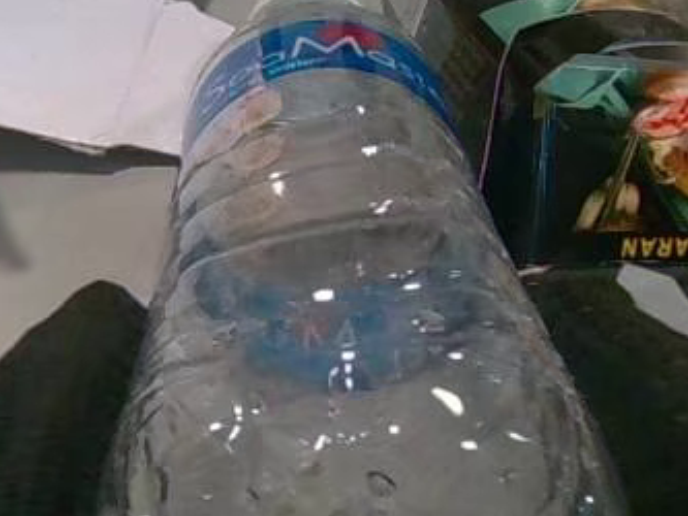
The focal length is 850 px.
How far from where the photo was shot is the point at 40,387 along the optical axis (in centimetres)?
7.7

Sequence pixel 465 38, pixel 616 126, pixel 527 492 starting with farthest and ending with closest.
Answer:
pixel 465 38 → pixel 616 126 → pixel 527 492

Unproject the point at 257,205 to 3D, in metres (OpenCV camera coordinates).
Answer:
(-0.011, -0.006, 0.098)

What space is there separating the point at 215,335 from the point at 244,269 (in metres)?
0.01

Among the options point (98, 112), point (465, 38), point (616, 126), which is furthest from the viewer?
point (98, 112)

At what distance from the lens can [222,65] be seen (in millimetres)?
130

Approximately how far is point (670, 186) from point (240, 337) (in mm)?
71

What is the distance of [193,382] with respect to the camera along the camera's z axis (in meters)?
0.08

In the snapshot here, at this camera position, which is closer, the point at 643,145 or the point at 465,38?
the point at 643,145

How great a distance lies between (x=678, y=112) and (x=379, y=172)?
0.150ft

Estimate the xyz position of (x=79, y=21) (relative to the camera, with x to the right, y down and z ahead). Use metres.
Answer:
(-0.064, -0.057, 0.195)

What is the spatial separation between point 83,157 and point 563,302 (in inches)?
5.12

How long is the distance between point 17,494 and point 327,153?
57mm

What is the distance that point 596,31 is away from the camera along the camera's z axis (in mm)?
134

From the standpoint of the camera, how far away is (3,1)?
19.5 centimetres

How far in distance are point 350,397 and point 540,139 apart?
5.8 cm

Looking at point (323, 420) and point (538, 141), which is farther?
point (538, 141)

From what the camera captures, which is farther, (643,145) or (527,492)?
(643,145)

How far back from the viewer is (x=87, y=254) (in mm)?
170

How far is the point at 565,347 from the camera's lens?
0.09m

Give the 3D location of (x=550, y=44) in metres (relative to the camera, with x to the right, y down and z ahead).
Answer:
(0.032, -0.033, 0.133)

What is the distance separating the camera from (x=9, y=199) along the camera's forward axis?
0.615 ft

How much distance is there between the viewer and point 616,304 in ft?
0.31
